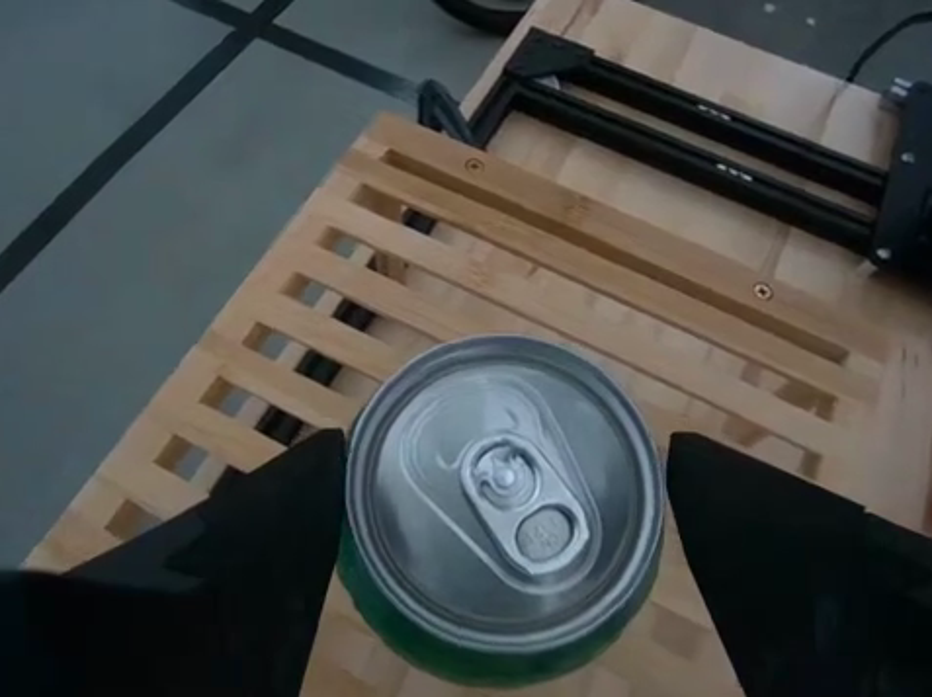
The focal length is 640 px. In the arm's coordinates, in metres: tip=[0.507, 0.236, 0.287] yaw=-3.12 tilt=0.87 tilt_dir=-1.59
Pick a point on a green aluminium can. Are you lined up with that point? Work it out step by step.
Green aluminium can: at (503, 543)
Where the gripper would land, going straight down: (523, 468)
Offset right in the picture ≈ -0.004 m
Offset up in the picture ≈ -0.013 m
Picture right, in the arm's axes = (cos(yaw), sin(yaw)) = (cos(-3.12), sin(-3.12)) = (-1.000, -0.022)
Picture up, in the arm's axes = (-sin(yaw), cos(yaw)) = (0.022, -1.000)
Move = offset right × picture right + offset up × picture up = -0.004 × (-1.000, -0.022) + (-0.013) × (0.022, -1.000) = (0.004, 0.013) m
Goal = tip + move = (0.507, 0.236) + (0.004, 0.013) = (0.511, 0.249) m
Distance to move = √(0.004² + 0.013²) = 0.014 m
Lined up (within 0.02 m)? 0.014 < 0.02, so yes
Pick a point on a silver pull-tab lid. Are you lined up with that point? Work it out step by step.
Silver pull-tab lid: at (524, 500)
Where the gripper would land, going straight down: (523, 468)
Offset right in the picture ≈ 0.000 m
Offset up in the picture ≈ -0.006 m
Picture right, in the arm's axes = (cos(yaw), sin(yaw)) = (cos(-3.12), sin(-3.12)) = (-1.000, -0.022)
Picture up, in the arm's axes = (-sin(yaw), cos(yaw)) = (0.022, -1.000)
Move = offset right × picture right + offset up × picture up = 0.000 × (-1.000, -0.022) + (-0.006) × (0.022, -1.000) = (0.000, 0.006) m
Goal = tip + move = (0.507, 0.236) + (0.000, 0.006) = (0.507, 0.242) m
Distance to move = √(0.000² + 0.006²) = 0.006 m
Lined up (within 0.02 m)? 0.006 < 0.02, so yes
